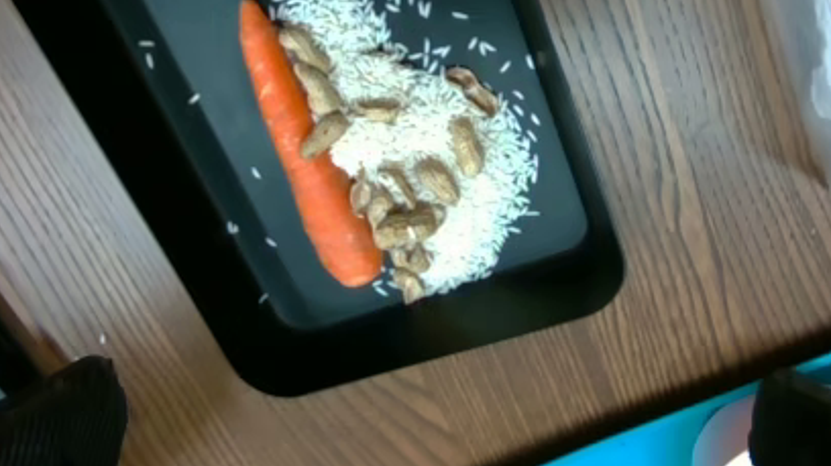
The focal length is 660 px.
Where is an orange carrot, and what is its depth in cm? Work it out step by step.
Location: (341, 233)
Opposite edges: (241, 7), (361, 283)
Size in the image = sqrt((361 - 241)**2 + (283 - 7)**2) = 301 px
Real size ~ 12.9 cm
Depth = focal length * real size / size in the image = 660 * 12.9 / 301 = 28.3 cm
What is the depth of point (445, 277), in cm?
32.0
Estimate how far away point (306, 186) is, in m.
0.283
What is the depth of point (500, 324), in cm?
30.4
